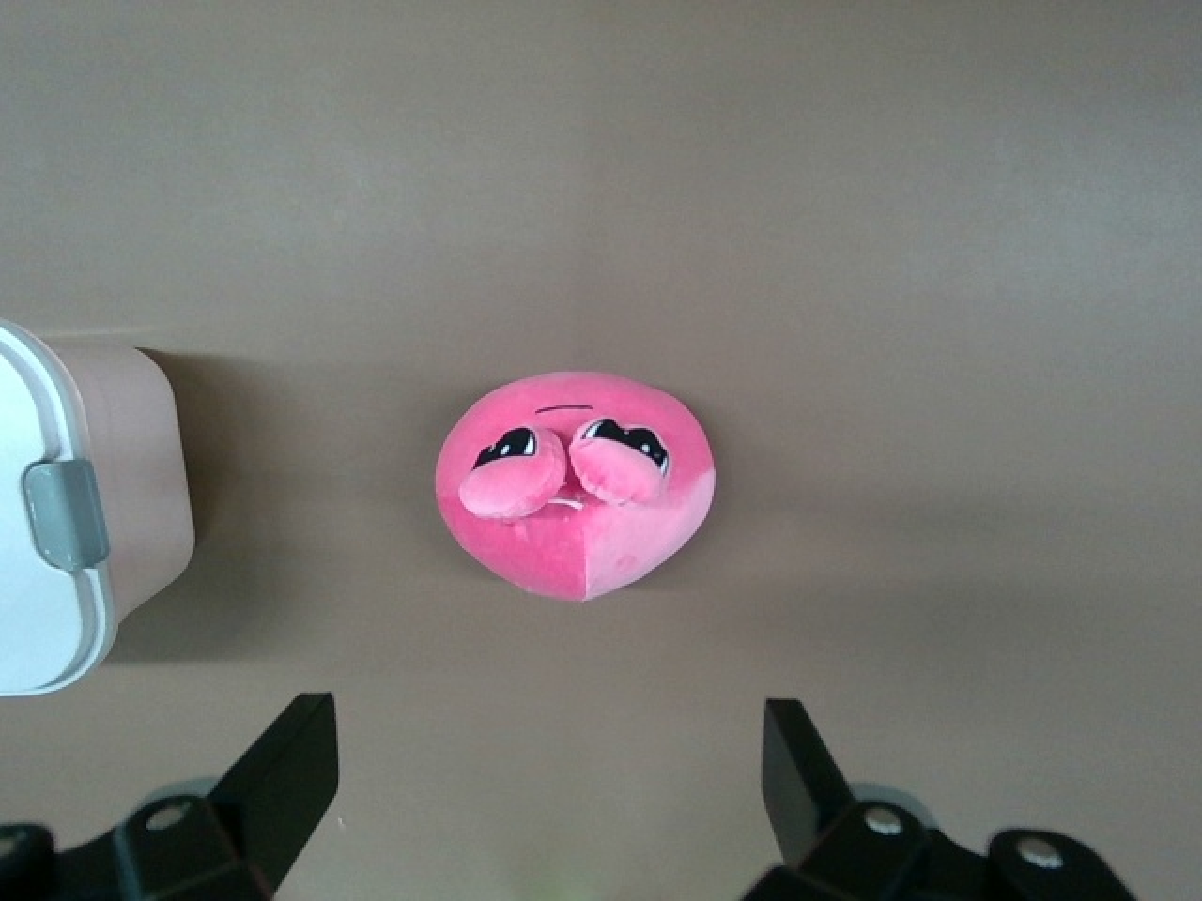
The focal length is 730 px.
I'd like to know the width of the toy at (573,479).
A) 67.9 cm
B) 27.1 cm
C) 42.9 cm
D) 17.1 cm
D) 17.1 cm
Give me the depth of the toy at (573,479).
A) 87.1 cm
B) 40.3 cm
B) 40.3 cm
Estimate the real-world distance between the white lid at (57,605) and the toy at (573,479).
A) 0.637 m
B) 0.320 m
B) 0.320 m
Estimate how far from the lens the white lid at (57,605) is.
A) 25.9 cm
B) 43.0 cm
B) 43.0 cm
